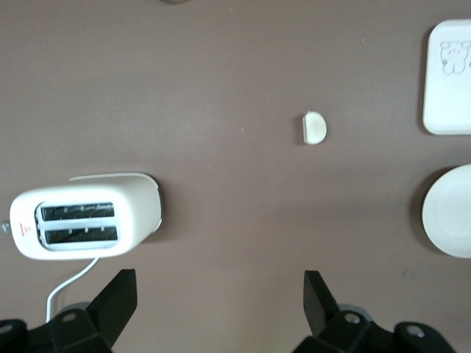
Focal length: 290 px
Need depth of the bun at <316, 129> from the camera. 58.6 cm.
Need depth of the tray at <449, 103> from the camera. 58.4 cm.
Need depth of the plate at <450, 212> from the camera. 61.1 cm.
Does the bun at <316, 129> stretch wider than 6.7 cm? No.
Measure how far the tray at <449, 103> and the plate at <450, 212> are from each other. 23.1 cm.
